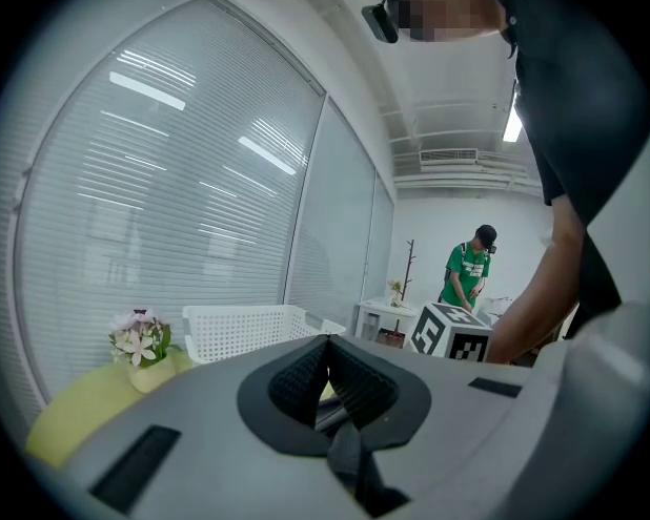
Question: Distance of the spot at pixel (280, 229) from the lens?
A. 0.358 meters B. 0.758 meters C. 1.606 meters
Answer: B. 0.758 meters

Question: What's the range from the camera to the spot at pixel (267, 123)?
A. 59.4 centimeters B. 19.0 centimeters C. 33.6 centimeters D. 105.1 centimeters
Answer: A. 59.4 centimeters

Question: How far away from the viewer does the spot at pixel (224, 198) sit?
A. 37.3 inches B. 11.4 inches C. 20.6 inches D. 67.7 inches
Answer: C. 20.6 inches

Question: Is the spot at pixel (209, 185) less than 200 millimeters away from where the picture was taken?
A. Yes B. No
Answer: B. No

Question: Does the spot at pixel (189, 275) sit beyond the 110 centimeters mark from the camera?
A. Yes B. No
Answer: B. No

